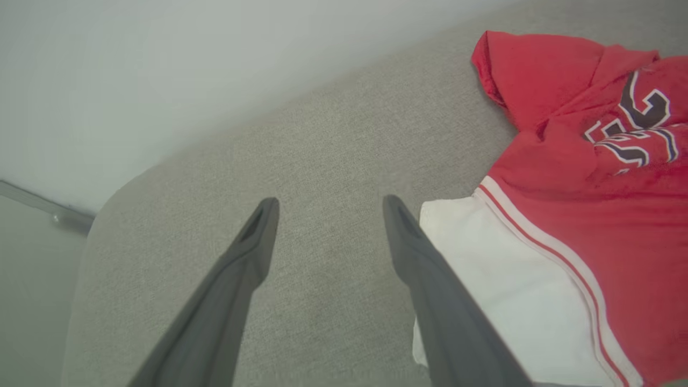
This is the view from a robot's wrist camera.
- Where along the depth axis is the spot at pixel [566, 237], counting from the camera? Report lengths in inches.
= 7.5
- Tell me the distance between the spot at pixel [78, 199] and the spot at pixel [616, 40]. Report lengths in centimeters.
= 102.5
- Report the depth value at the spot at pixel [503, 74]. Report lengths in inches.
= 10.5
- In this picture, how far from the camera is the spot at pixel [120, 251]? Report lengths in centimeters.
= 32.1
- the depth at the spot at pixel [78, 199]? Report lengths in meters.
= 0.601
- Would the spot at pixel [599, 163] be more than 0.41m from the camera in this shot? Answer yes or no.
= no
